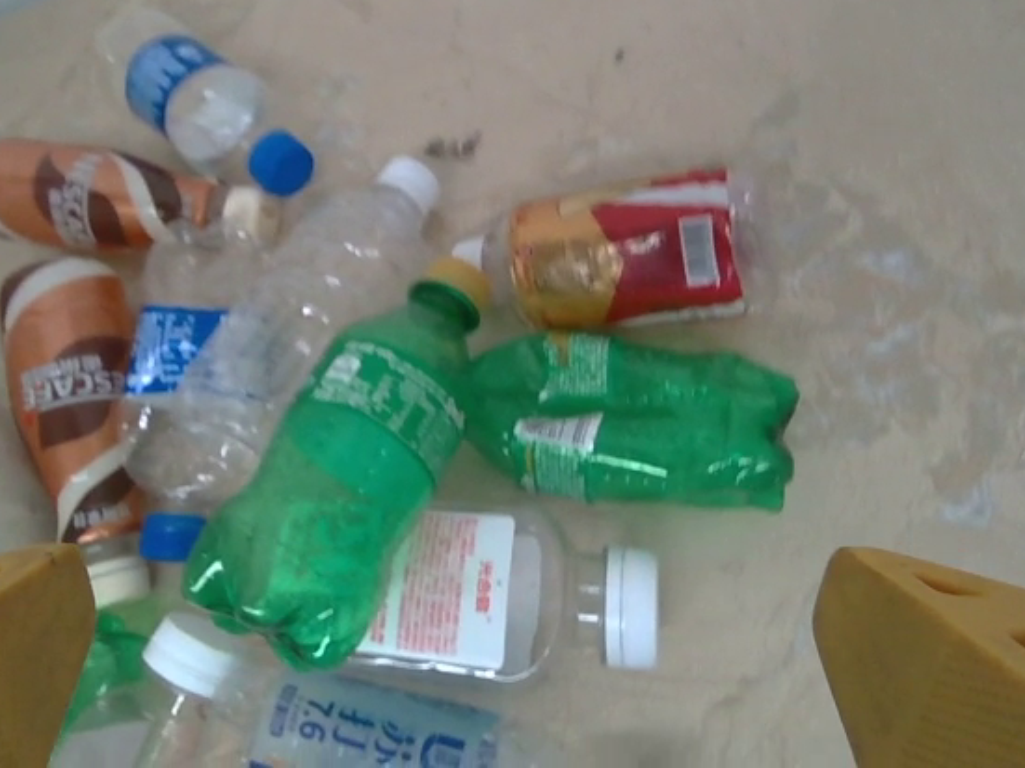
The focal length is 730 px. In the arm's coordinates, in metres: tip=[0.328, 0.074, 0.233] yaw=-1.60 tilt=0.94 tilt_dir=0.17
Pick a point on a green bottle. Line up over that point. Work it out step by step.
Green bottle: at (292, 558)
Spot straight below the gripper: (591, 633)
Error right in the image ≈ -0.081 m
Error up in the image ≈ 0.019 m
Image right, in the arm's axes = (cos(yaw), sin(yaw)) = (cos(-1.60), sin(-1.60)) = (-0.029, -1.000)
Image up, in the arm's axes = (-sin(yaw), cos(yaw)) = (1.000, -0.029)
Move = error right * image right + error up * image up = -0.081 * (-0.029, -1.000) + 0.019 * (1.000, -0.029) = (0.021, 0.080) m
Goal = tip + move = (0.328, 0.074) + (0.021, 0.080) = (0.349, 0.154) m
Length of the move = sqrt(0.021^2 + 0.080^2) = 0.083 m
Lined up before the move (within 0.02 m)? 0.083 >= 0.02, so no
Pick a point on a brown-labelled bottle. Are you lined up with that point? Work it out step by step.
Brown-labelled bottle: at (66, 313)
Spot straight below the gripper: (591, 633)
Error right in the image ≈ -0.237 m
Error up in the image ≈ 0.142 m
Image right, in the arm's axes = (cos(yaw), sin(yaw)) = (cos(-1.60), sin(-1.60)) = (-0.029, -1.000)
Image up, in the arm's axes = (-sin(yaw), cos(yaw)) = (1.000, -0.029)
Move = error right * image right + error up * image up = -0.237 * (-0.029, -1.000) + 0.142 * (1.000, -0.029) = (0.149, 0.233) m
Goal = tip + move = (0.328, 0.074) + (0.149, 0.233) = (0.477, 0.307) m
Length of the move = sqrt(0.149^2 + 0.233^2) = 0.277 m
Lined up (within 0.02 m)? 0.277 >= 0.02, so no
